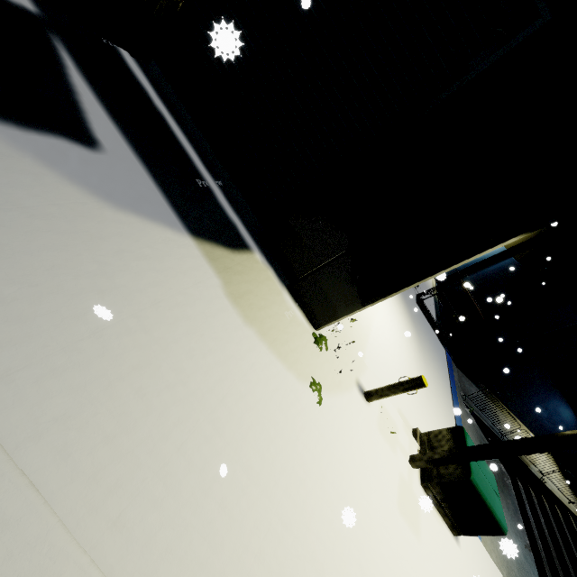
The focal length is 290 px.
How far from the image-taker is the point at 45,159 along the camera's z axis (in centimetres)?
284

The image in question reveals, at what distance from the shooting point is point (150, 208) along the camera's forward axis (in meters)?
3.58

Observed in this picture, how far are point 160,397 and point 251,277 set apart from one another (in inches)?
89.7

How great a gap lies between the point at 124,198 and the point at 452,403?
12.1 m

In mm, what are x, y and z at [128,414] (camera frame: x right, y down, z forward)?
(-1333, 1047, 2402)

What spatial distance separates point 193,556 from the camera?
7.50 ft

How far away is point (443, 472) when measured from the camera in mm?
5613

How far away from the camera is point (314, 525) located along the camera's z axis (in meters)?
3.32

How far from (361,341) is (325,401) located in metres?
2.77

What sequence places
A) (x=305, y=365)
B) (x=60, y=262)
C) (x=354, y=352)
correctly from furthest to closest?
1. (x=354, y=352)
2. (x=305, y=365)
3. (x=60, y=262)

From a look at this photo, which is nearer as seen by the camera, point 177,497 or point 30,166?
point 177,497

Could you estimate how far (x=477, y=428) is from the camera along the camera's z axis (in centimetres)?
1173

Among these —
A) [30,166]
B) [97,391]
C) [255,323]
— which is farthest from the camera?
[255,323]

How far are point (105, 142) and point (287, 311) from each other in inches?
133

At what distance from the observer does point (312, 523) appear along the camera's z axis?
3311 mm

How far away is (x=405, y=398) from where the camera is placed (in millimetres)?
7469

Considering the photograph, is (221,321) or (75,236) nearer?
(75,236)

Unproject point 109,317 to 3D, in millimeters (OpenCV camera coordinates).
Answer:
(-1494, 245, 2408)

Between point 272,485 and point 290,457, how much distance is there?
43 centimetres

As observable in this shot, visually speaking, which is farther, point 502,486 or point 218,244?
point 502,486

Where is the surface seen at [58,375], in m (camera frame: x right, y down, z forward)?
(-1.73, 0.65, 2.16)

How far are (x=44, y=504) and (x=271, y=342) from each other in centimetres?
278

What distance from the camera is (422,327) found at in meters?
12.5
